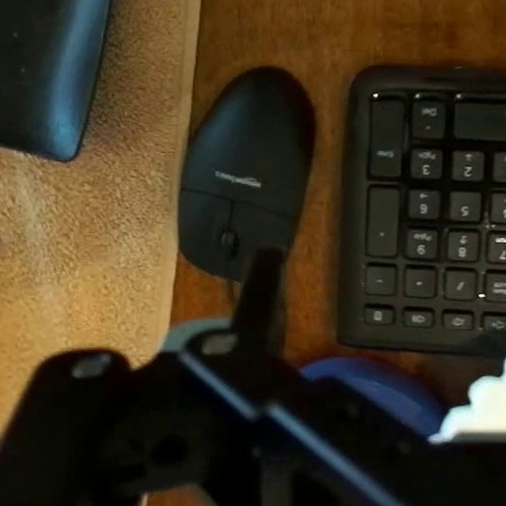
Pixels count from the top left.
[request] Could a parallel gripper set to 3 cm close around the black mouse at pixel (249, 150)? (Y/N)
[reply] N
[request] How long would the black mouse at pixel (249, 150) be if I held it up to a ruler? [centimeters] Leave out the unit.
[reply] 10.5
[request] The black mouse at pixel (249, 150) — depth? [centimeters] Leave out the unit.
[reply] 33.0
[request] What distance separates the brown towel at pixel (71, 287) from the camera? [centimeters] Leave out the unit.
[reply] 38.0
